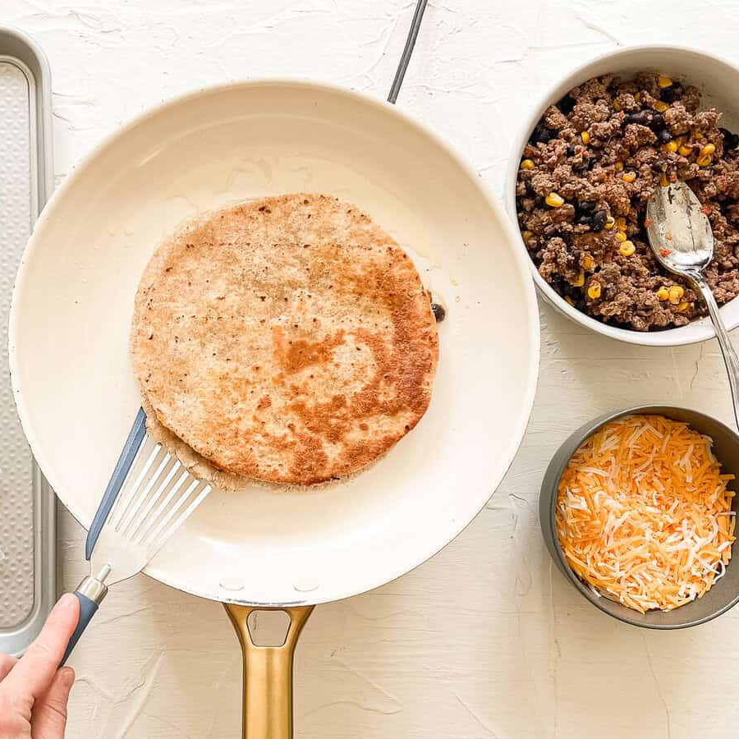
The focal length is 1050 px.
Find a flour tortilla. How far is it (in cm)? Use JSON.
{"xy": [285, 338], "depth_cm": 62.6}
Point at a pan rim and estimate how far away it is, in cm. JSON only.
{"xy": [398, 120], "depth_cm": 62.8}
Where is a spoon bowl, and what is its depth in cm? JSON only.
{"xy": [679, 230], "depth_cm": 66.2}
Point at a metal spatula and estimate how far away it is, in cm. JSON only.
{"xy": [133, 519], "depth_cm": 62.1}
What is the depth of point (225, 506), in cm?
65.2
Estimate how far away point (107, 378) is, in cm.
65.2
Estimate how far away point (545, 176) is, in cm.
66.0
